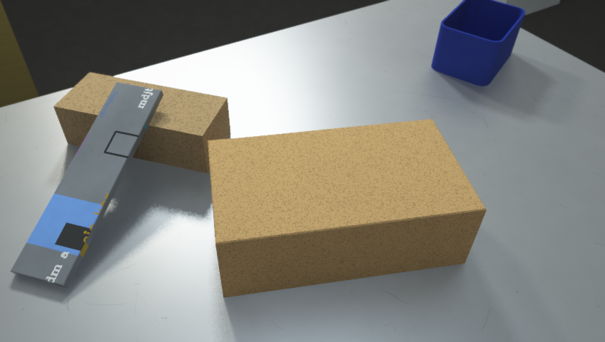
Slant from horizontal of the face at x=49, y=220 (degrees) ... 17°
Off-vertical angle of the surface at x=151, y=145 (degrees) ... 0°
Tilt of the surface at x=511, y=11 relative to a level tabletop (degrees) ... 90°
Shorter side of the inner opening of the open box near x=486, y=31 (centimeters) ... 6.1 cm
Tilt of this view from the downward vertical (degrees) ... 47°
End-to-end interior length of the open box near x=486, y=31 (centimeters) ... 8.7 cm
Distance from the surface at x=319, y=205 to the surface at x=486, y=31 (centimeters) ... 37.8 cm
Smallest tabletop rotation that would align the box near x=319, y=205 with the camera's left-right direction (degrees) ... 10°
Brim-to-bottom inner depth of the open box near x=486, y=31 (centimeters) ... 4.9 cm
